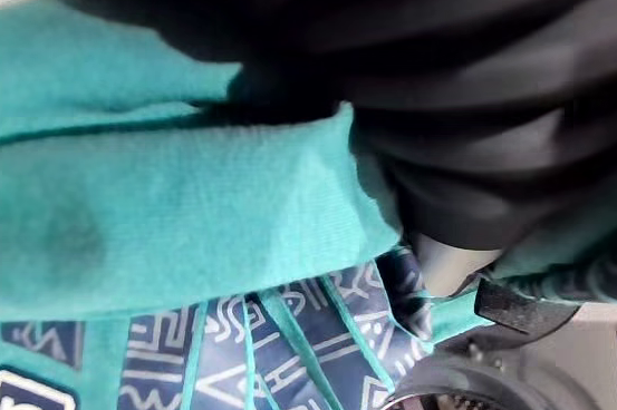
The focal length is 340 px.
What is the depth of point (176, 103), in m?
0.07
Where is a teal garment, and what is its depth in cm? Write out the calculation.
Location: (93, 175)
Opposite edges: (155, 3), (166, 307)
Apparent span = sqrt((166 - 155)^2 + (307 - 3)^2) = 304 px
Physical span ≈ 6.3 cm
Depth = focal length * physical span / apparent span = 340 * 6.3 / 304 = 7.0 cm
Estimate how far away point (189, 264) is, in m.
0.07
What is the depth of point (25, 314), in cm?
7.0
